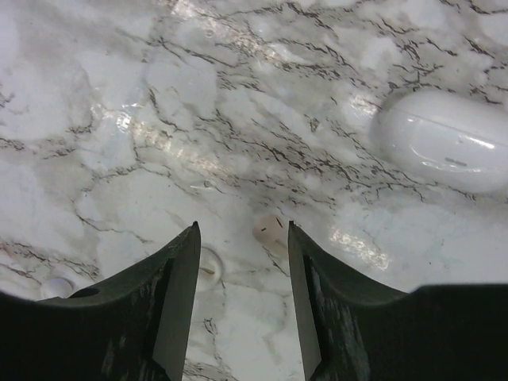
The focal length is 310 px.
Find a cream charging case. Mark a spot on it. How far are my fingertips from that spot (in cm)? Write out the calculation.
Where the fingertips would meet: pixel (243, 233), depth ≈ 14.9 cm
Cream charging case: pixel (447, 138), depth ≈ 13.7 cm
Forward = object depth − fingertip depth = 13.7 − 14.9 = -1.2 cm
Right of the fingertips ≈ 9.1 cm
Down from the fingertips ≈ -4.4 cm
Total distance = √(forward² + right² + down²) = √((-1.2)² + 9.1² + (-4.4)²) = 10.2 cm
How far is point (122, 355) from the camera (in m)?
0.065
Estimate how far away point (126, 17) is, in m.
0.166
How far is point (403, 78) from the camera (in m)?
0.155
